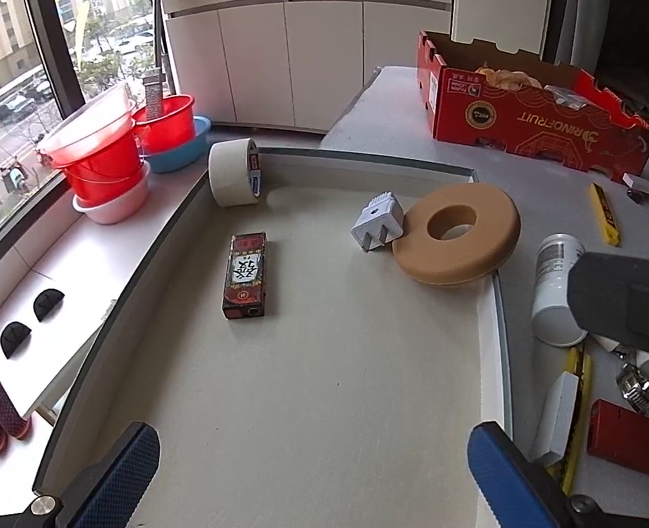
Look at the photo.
<question>depth from camera for the spot at [514, 39]
Roughly is fine. Don't use digits.</question>
<answer>Eight hundred one millimetres</answer>
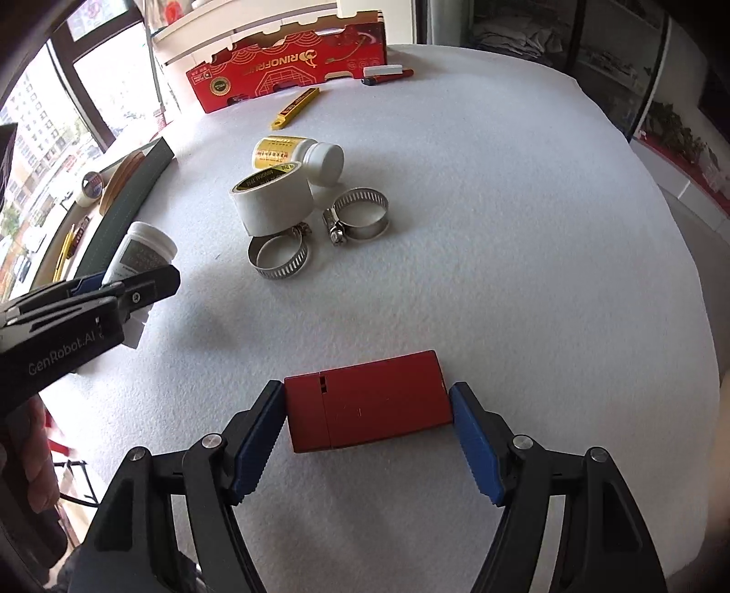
<question>depth from camera for the spot at [459, 255]
Roughly is fine. Don't use digits.</question>
<answer>One hundred fifty-three millimetres</answer>
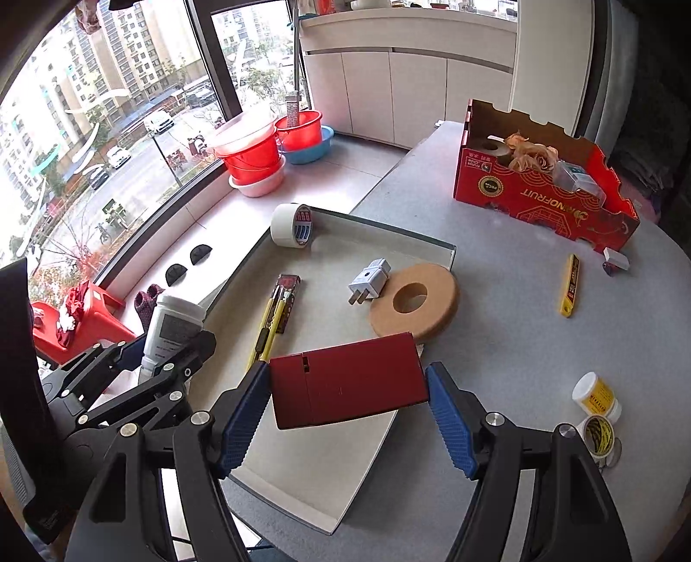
<question>depth from camera for the spot at [497, 400]
Roughly is fine. Don't use digits.</question>
<answer>Two hundred three millimetres</answer>
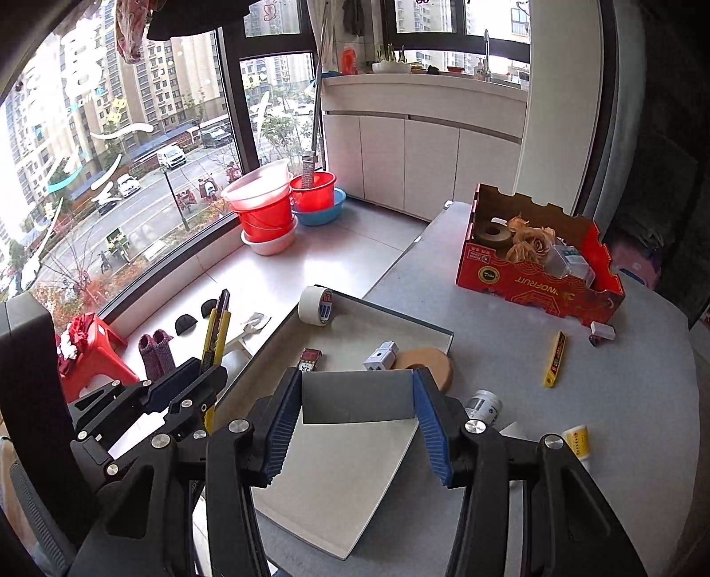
<question>depth from camera for the spot at [144, 354]
Roughly is fine. Don't use digits.</question>
<answer>Eight hundred seventy-two millimetres</answer>
